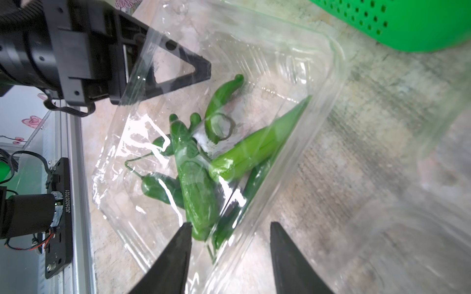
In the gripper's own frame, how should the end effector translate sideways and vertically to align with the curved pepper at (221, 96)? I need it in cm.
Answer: 1 centimetre left and 5 centimetres up
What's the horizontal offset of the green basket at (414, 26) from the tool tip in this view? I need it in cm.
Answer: 11 centimetres right
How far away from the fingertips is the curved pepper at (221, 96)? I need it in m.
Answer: 0.12 metres
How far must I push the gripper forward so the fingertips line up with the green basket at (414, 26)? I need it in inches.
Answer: 2 inches
